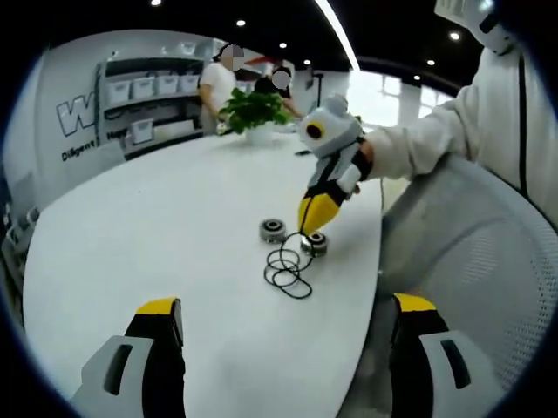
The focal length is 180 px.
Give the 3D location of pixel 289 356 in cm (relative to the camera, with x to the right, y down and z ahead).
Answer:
(0.5, 13.3, 13.5)

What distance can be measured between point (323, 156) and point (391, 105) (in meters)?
5.050

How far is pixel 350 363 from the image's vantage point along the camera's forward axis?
12.6 cm

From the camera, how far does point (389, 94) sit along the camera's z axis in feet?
11.365

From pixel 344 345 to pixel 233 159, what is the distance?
2.164 feet

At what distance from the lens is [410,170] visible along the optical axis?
0.890ft

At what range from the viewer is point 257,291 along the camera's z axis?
0.201 m

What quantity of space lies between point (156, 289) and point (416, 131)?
1.549 feet

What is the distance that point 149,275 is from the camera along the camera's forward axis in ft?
0.637

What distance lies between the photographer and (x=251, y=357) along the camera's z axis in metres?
0.132

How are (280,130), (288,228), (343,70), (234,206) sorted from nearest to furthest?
1. (288,228)
2. (234,206)
3. (280,130)
4. (343,70)

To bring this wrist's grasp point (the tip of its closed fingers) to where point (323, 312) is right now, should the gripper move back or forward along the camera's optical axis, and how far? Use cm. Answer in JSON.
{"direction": "forward", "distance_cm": 6.5}

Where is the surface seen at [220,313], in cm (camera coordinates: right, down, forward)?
(-6.8, 10.7, 17.0)

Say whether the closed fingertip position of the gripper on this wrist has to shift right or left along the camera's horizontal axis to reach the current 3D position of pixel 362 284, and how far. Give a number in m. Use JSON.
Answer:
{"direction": "right", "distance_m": 0.098}

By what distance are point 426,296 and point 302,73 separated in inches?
210.34

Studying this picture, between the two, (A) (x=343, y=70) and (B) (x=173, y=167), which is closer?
(B) (x=173, y=167)

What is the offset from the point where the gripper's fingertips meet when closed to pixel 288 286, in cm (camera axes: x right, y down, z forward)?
(0.2, 2.8, 9.4)

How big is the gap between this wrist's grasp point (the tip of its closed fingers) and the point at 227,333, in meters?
0.092

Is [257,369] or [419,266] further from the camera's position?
[419,266]

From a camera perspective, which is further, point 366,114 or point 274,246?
point 366,114

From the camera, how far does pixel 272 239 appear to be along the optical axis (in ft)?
0.896

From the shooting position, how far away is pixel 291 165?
60.9 cm

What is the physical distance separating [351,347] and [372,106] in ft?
16.882

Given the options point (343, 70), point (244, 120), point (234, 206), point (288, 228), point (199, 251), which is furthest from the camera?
point (343, 70)

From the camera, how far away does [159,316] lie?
0.069m

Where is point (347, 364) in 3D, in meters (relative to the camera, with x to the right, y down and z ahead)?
(0.060, 0.143, 0.125)

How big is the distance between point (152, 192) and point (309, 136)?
16.76 inches
